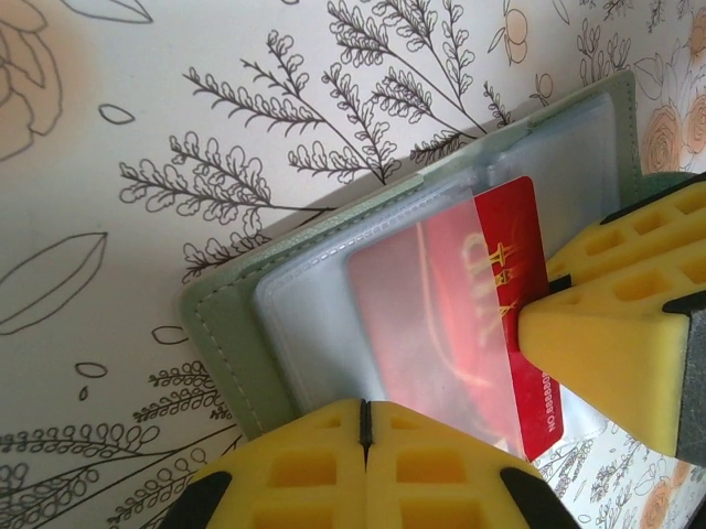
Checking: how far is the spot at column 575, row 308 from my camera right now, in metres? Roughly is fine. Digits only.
0.10
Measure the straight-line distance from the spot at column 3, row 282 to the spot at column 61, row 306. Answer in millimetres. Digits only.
8
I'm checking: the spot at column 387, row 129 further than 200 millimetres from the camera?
No.
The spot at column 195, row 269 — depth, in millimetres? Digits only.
76
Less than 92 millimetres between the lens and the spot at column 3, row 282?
Yes.
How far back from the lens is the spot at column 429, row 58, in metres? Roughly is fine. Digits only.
0.10
